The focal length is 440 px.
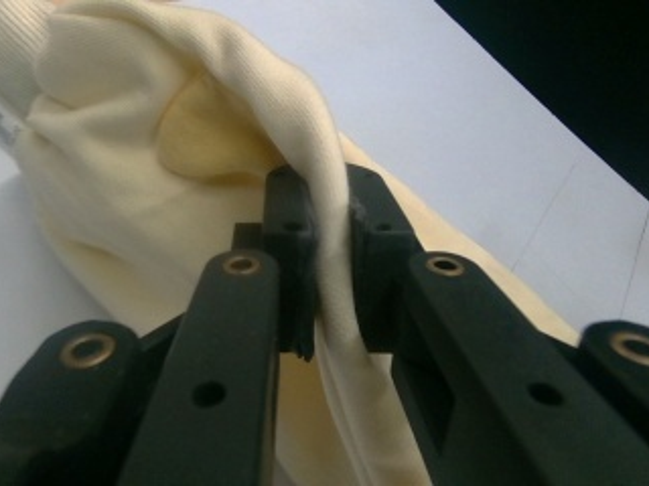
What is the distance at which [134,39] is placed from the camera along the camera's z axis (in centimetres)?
11.3

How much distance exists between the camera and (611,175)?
1.646ft

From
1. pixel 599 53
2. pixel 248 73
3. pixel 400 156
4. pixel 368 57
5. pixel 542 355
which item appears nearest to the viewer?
pixel 542 355

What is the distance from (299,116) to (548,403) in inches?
2.98

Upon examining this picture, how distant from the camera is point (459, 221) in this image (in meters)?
0.33

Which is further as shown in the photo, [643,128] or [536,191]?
[643,128]

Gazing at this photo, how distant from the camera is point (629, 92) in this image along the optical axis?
777mm

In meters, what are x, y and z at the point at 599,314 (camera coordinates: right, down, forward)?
(0.208, 0.055, 0.352)

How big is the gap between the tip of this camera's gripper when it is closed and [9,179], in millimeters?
157

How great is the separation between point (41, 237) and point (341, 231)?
5.76 inches

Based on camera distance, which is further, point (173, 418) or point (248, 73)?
point (248, 73)

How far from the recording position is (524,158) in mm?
427

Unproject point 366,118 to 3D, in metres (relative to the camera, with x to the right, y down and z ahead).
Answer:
(0.031, -0.096, 0.341)

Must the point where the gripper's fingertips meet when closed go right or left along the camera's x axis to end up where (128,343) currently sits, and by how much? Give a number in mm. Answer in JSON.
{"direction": "left", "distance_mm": 25}

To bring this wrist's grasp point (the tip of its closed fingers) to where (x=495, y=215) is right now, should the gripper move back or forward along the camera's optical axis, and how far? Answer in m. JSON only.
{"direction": "forward", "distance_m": 0.247}

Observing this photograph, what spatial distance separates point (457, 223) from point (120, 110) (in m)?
0.26

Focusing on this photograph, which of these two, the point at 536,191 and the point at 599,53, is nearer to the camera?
the point at 536,191

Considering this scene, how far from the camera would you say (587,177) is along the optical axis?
471mm

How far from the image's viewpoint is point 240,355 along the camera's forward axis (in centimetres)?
5.9

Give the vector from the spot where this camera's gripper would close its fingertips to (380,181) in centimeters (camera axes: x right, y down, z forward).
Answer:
(1.8, -1.1, 0.5)

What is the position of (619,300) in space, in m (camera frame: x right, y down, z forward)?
(0.238, 0.047, 0.376)

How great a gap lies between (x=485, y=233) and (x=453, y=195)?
3.7cm

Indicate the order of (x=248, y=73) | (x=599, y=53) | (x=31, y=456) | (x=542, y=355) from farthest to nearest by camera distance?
1. (x=599, y=53)
2. (x=248, y=73)
3. (x=542, y=355)
4. (x=31, y=456)

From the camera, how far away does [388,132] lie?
1.127ft

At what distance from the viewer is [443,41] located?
19.13 inches

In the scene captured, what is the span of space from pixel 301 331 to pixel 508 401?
4.8cm
